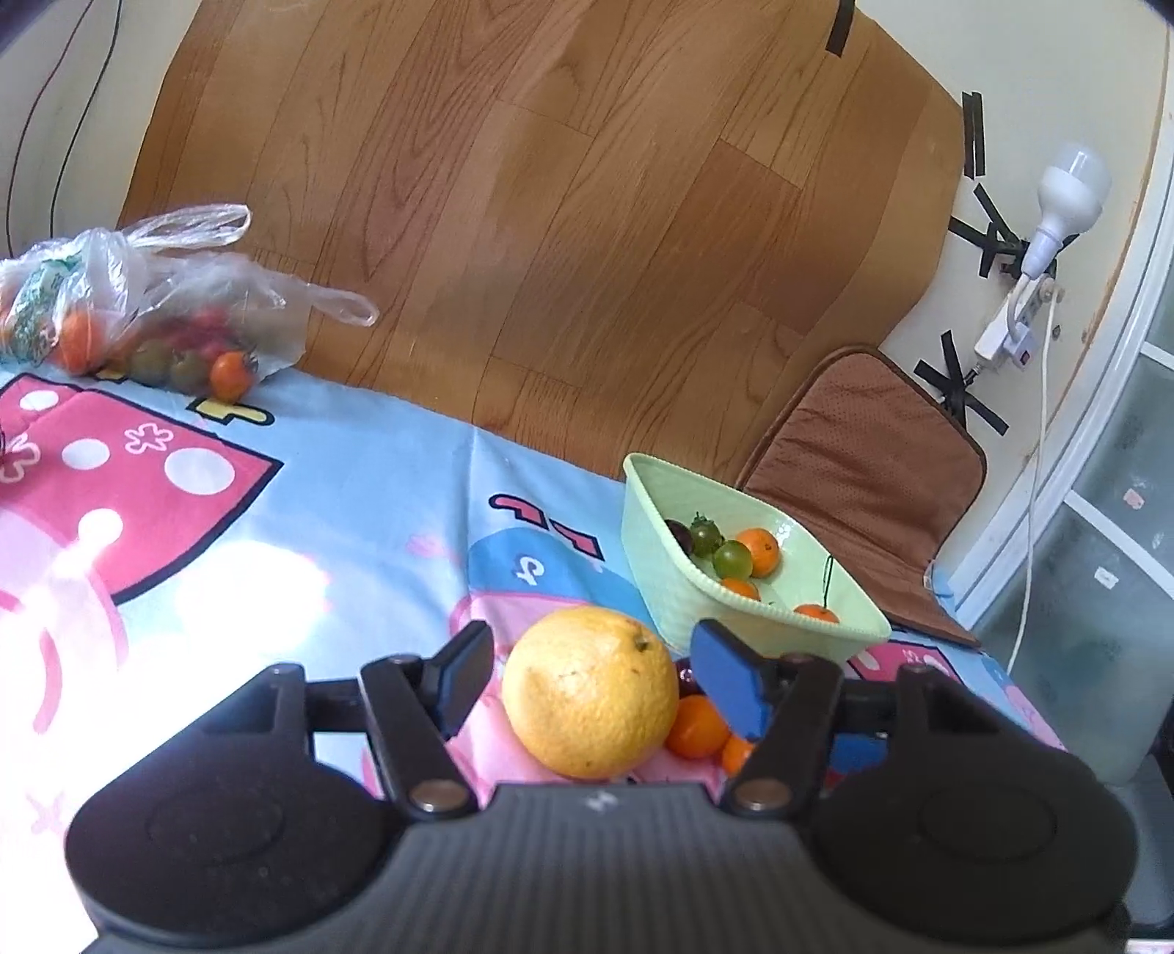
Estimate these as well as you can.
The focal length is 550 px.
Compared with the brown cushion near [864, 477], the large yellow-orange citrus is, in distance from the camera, closer.
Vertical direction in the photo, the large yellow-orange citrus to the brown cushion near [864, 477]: up.
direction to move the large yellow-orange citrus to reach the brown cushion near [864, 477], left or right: right
